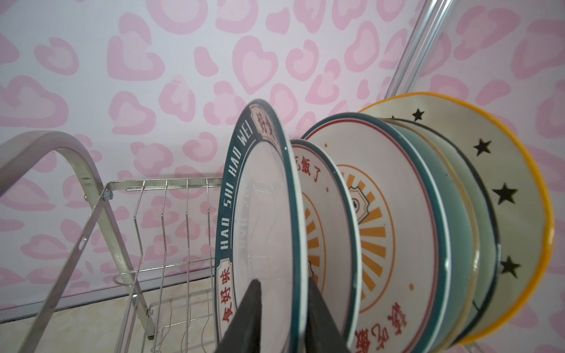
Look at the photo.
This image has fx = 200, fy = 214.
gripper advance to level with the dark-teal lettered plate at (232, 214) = 11 centimeters
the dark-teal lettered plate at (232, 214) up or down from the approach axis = down
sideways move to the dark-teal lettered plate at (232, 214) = left 5 centimeters
